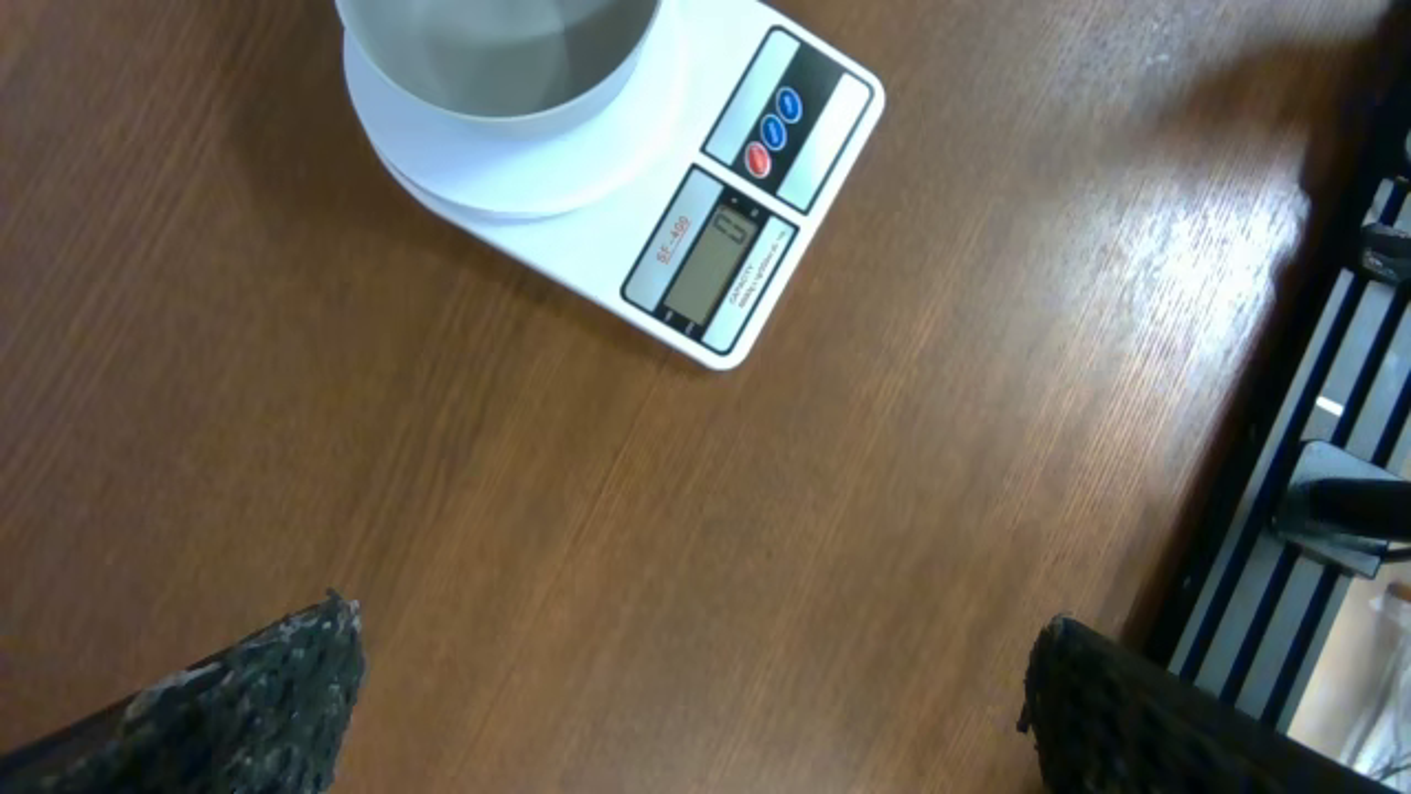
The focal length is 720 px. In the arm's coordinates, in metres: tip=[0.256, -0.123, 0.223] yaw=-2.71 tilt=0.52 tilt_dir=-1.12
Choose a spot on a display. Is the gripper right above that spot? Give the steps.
Display: pixel (728, 234)
Going straight down, the gripper lands at: (709, 504)
Gap right in the image ≈ 0.008 m
Gap up in the image ≈ 0.120 m
Image right, in the arm's axes = (cos(yaw), sin(yaw)) = (cos(-2.71), sin(-2.71)) = (-0.908, -0.418)
Image up, in the arm's axes = (-sin(yaw), cos(yaw)) = (0.418, -0.908)
Move = gap right × image right + gap up × image up = 0.008 × (-0.908, -0.418) + 0.120 × (0.418, -0.908) = (0.043, -0.112) m
Target = tip + move = (0.256, -0.123) + (0.043, -0.112) = (0.299, -0.235) m
Distance to move = √(0.043² + (-0.112)²) = 0.120 m
Lined up (within 0.02 m)? 0.120 ≥ 0.02, so no
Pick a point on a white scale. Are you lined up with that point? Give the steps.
White scale: pixel (658, 206)
Going straight down, the gripper lands at: (709, 504)
Gap right in the image ≈ -0.023 m
Gap up in the image ≈ 0.131 m
Image right, in the arm's axes = (cos(yaw), sin(yaw)) = (cos(-2.71), sin(-2.71)) = (-0.908, -0.418)
Image up, in the arm's axes = (-sin(yaw), cos(yaw)) = (0.418, -0.908)
Move = gap right × image right + gap up × image up = -0.023 × (-0.908, -0.418) + 0.131 × (0.418, -0.908) = (0.076, -0.109) m
Target = tip + move = (0.256, -0.123) + (0.076, -0.109) = (0.332, -0.232) m
Distance to move = √(0.076² + (-0.109)²) = 0.133 m
Lined up (within 0.02 m)? 0.133 ≥ 0.02, so no
